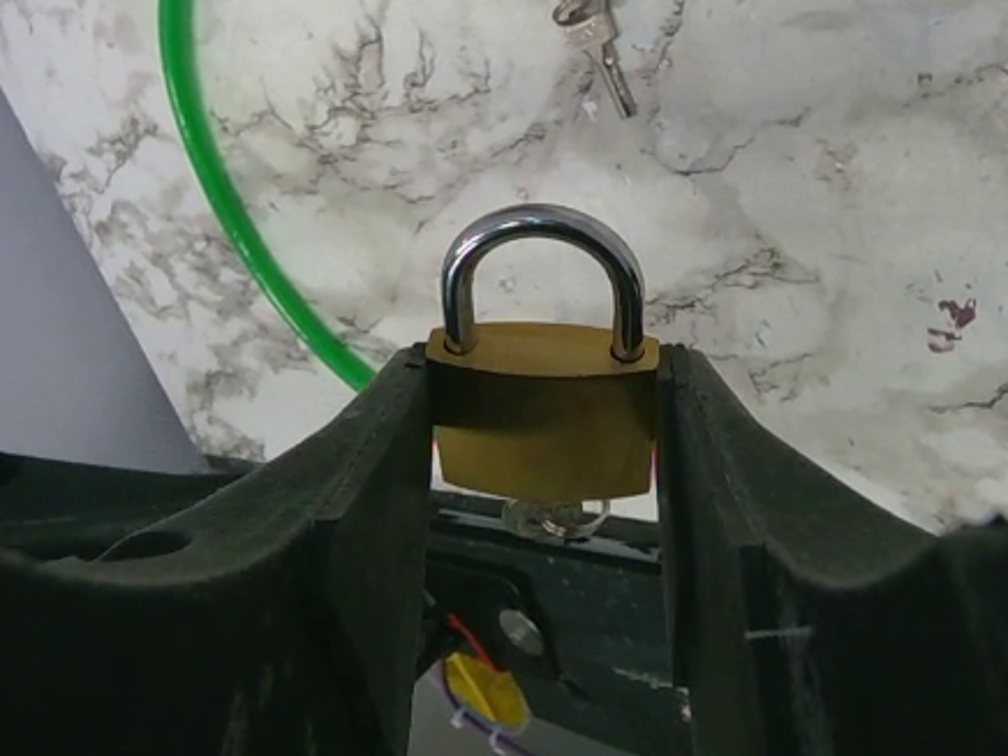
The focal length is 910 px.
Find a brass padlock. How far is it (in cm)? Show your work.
Location: (542, 405)
Edges: (428, 354), (657, 354)
Apparent span = 657 − 428 = 229 px
True span ≈ 3.5 cm
Distance = focal length × true span ÷ apparent span = 910 × 3.5 ÷ 229 = 13.9 cm
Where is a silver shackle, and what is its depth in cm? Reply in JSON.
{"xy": [532, 220], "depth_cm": 12.6}
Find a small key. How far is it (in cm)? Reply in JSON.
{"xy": [583, 12], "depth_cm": 28.0}
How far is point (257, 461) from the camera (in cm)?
61.2
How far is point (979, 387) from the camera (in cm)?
26.2
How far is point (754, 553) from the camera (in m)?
0.069
